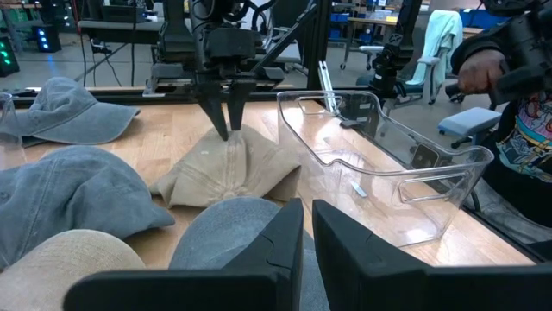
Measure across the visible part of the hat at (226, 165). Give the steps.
Real size ≈ 16.5 cm
Edges: (171, 169), (298, 160)
Size in pixels = sqrt((298 - 171)^2 + (169 - 160)^2) = 127 px
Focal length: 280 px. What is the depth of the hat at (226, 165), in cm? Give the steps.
Distance = focal length * real size / size in pixels = 280 * 16.5 / 127 = 36.4 cm
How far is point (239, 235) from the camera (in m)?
0.253
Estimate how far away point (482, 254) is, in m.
0.317
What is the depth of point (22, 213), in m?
0.239
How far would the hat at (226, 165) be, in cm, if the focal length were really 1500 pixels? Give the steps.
Distance = focal length * real size / size in pixels = 1500 * 16.5 / 127 = 194.9 cm
